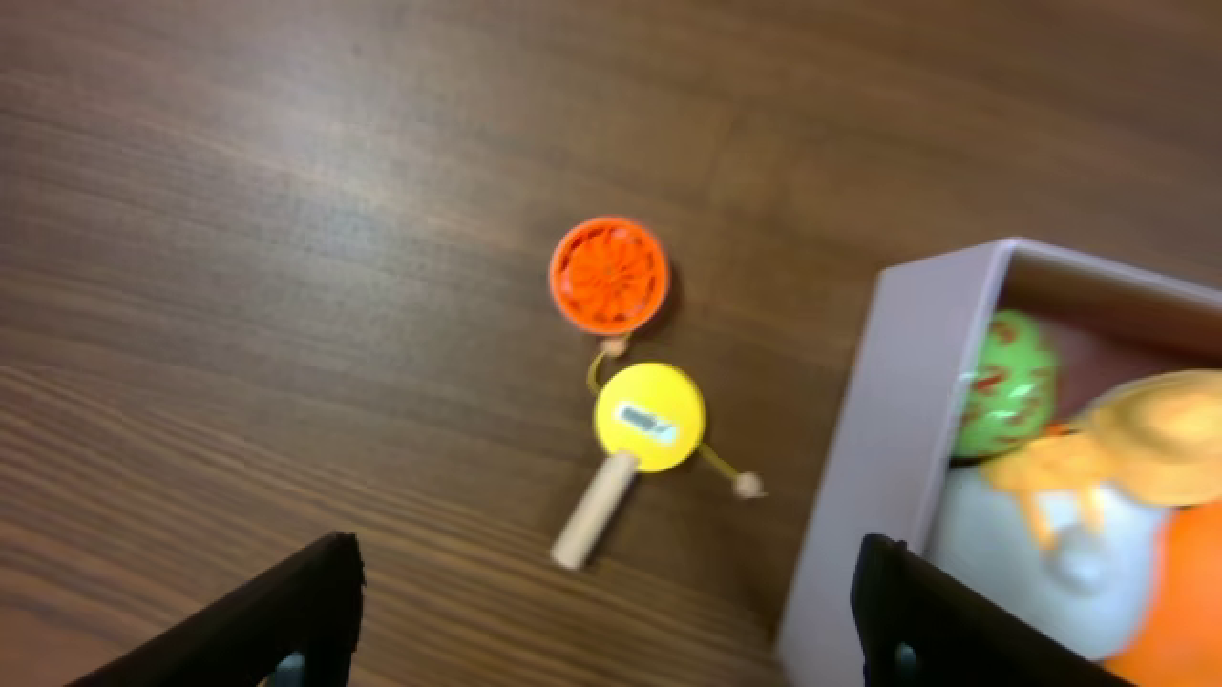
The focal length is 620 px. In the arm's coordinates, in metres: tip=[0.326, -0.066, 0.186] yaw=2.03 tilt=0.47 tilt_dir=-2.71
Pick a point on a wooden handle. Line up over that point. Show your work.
Wooden handle: pixel (608, 485)
Spot straight below the gripper: (605, 424)
Offset right in the picture ≈ 0.002 m
Offset up in the picture ≈ -0.028 m
Picture right, in the arm's axes = (cos(yaw), sin(yaw)) = (cos(2.03), sin(2.03)) = (-0.443, 0.896)
Picture up, in the arm's axes = (-sin(yaw), cos(yaw)) = (-0.896, -0.443)
Move = offset right · picture right + offset up · picture up = 0.002 · (-0.443, 0.896) + (-0.028) · (-0.896, -0.443) = (0.024, 0.014) m
Goal = tip + move = (0.326, -0.066) + (0.024, 0.014) = (0.350, -0.052) m
Distance to move = √(0.024² + 0.014²) = 0.028 m
Lined up to begin with (within 0.02 m)? 0.028 ≥ 0.02, so no
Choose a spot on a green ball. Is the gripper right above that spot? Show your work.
Green ball: pixel (1012, 397)
Spot straight below the gripper: (605, 424)
Offset right in the picture ≈ 0.155 m
Offset up in the picture ≈ 0.017 m
Picture right, in the arm's axes = (cos(yaw), sin(yaw)) = (cos(2.03), sin(2.03)) = (-0.443, 0.896)
Picture up, in the arm's axes = (-sin(yaw), cos(yaw)) = (-0.896, -0.443)
Move = offset right · picture right + offset up · picture up = 0.155 · (-0.443, 0.896) + 0.017 · (-0.896, -0.443) = (-0.084, 0.131) m
Goal = tip + move = (0.326, -0.066) + (-0.084, 0.131) = (0.242, 0.065) m
Distance to move = √((-0.084)² + 0.131²) = 0.156 m
Lined up (within 0.02 m)? 0.156 ≥ 0.02, so no
